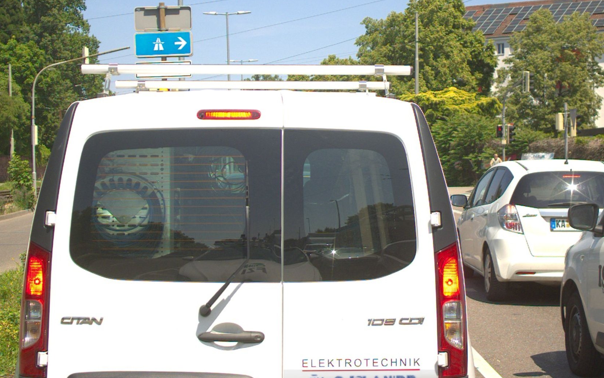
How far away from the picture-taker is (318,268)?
14.5 feet

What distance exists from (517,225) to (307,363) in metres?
8.84

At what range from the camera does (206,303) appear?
14.6 ft

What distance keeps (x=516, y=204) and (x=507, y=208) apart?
0.21m

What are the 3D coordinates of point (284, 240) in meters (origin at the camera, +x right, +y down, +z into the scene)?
(-0.06, 0.18, 4.38)

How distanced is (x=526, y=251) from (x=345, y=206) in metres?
7.85

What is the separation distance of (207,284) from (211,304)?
3.0 inches

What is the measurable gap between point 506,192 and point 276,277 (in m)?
9.56

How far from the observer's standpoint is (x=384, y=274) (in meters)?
4.46

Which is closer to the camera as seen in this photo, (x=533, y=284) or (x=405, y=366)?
(x=405, y=366)

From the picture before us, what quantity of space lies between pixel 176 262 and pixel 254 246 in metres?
0.49

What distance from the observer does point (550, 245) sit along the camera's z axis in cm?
1280

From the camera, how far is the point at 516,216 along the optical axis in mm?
12964

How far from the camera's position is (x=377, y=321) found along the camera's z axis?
4483 millimetres

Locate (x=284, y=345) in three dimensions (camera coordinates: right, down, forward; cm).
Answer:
(-6, 55, 445)

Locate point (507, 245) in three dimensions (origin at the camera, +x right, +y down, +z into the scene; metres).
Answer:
(2.13, 0.58, 12.96)

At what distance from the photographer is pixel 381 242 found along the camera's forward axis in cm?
471

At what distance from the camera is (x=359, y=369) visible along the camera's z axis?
4.46 m

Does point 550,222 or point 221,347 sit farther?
point 550,222

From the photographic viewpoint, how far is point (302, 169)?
4552 millimetres

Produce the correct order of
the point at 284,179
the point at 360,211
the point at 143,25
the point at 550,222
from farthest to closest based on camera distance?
1. the point at 143,25
2. the point at 550,222
3. the point at 360,211
4. the point at 284,179

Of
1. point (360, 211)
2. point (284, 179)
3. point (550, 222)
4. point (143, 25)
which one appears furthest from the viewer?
point (143, 25)

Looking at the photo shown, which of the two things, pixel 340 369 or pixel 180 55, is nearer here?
pixel 340 369
